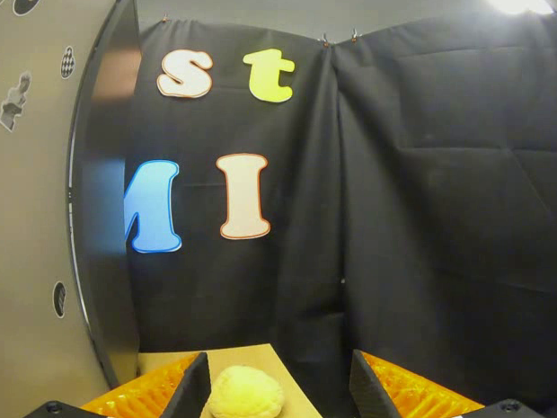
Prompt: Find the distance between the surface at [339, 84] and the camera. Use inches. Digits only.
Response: 43.2

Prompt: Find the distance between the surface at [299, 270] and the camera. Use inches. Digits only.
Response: 39.7

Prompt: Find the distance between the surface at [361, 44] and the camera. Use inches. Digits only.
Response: 40.3

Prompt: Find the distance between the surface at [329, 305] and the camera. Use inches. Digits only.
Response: 39.7

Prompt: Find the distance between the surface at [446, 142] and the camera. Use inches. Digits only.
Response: 30.1

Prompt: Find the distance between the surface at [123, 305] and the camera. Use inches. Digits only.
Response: 20.8

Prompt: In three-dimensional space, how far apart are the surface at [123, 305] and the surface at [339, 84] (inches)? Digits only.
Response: 46.1

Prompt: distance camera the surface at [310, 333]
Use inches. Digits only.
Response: 39.5

